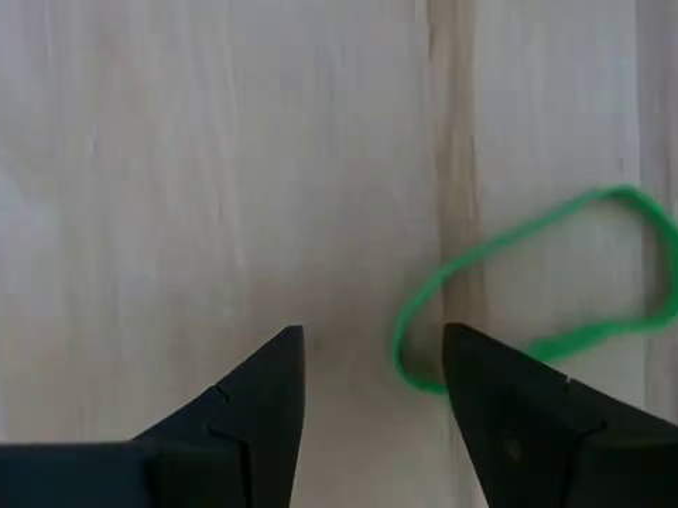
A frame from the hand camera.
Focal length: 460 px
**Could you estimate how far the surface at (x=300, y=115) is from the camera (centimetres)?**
10.9 centimetres.

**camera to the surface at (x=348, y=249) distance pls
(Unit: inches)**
4.4 inches.

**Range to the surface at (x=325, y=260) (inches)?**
4.4 inches.

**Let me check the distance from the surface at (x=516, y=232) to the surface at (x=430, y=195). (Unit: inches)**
0.9 inches.

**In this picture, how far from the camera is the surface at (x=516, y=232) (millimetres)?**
109 millimetres.

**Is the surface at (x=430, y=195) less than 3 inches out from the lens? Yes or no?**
No.

